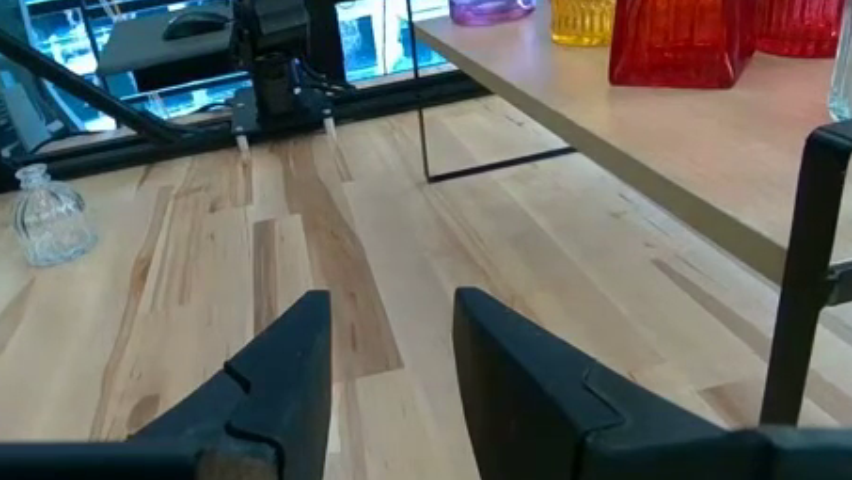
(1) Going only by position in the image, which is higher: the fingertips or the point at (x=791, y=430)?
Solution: the fingertips
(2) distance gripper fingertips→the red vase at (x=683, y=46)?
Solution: 22.2 cm
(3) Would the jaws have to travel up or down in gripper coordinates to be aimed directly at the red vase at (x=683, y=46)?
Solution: up
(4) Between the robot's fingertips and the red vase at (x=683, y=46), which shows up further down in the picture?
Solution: the robot's fingertips
